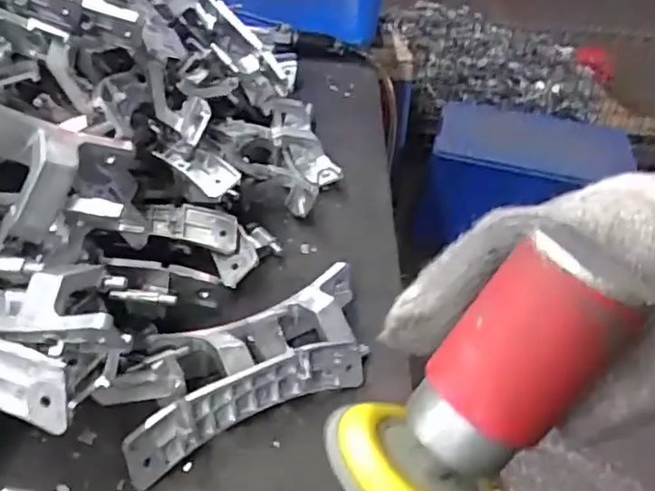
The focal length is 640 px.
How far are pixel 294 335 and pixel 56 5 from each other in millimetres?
248

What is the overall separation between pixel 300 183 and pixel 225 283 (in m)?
0.14

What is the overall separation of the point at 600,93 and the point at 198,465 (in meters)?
2.63

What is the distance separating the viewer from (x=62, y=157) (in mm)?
294

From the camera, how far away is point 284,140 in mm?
596

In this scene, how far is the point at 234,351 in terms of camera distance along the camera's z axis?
1.209 feet

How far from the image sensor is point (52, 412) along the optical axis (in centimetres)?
25.5

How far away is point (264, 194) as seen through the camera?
55.3 centimetres

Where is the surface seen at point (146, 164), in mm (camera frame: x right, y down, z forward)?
(-144, -63, 493)

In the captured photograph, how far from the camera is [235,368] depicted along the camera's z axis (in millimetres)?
370

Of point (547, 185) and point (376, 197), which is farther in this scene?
point (547, 185)

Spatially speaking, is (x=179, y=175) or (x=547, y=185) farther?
(x=547, y=185)

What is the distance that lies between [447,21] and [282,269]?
236.7cm

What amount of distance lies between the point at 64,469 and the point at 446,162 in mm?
1633

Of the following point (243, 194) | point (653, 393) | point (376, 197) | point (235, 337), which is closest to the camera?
point (653, 393)

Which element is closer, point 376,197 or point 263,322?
point 263,322

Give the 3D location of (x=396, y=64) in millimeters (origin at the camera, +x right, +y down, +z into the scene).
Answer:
(168, -471, 1756)

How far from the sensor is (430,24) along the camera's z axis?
2.55 metres

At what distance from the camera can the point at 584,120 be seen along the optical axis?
252.3cm

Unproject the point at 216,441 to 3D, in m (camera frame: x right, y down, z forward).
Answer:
(-0.062, 0.108, 0.346)

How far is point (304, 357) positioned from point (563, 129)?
217.2cm

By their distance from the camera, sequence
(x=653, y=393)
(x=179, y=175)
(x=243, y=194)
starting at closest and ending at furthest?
(x=653, y=393) → (x=179, y=175) → (x=243, y=194)

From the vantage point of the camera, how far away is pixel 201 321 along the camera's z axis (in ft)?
1.45
